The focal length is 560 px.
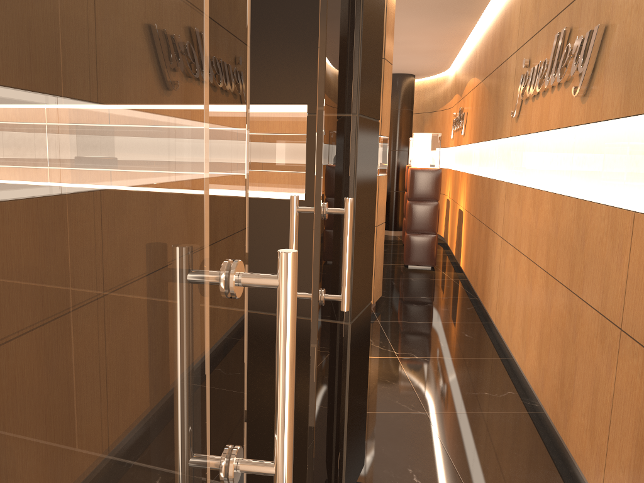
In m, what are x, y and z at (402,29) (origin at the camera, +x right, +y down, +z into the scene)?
(1.07, -2.80, 7.36)

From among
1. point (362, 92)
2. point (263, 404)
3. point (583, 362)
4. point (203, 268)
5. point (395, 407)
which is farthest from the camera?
point (395, 407)

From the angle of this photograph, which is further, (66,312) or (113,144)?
(113,144)

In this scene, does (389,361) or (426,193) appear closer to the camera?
(389,361)

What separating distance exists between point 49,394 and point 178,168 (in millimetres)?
230

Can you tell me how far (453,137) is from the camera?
10.0m

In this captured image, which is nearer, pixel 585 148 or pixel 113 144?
pixel 113 144

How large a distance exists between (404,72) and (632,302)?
9.54 metres

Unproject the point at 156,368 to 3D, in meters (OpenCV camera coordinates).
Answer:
(-0.14, 0.10, 0.46)

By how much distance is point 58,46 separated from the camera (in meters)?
0.31

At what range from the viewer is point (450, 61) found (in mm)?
9679

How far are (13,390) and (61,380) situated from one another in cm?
4

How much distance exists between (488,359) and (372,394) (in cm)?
128

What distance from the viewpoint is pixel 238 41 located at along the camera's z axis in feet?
2.12

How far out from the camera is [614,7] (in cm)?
268

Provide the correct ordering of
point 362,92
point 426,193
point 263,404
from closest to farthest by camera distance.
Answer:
1. point 362,92
2. point 263,404
3. point 426,193

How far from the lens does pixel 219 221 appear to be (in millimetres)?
609

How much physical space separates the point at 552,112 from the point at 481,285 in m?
2.85

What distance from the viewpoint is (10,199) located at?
0.90 ft

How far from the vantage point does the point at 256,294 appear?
2.52 m

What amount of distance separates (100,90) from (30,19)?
73 mm

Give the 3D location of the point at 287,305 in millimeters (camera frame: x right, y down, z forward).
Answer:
(-41, 76, 661)

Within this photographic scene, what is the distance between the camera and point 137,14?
398 mm
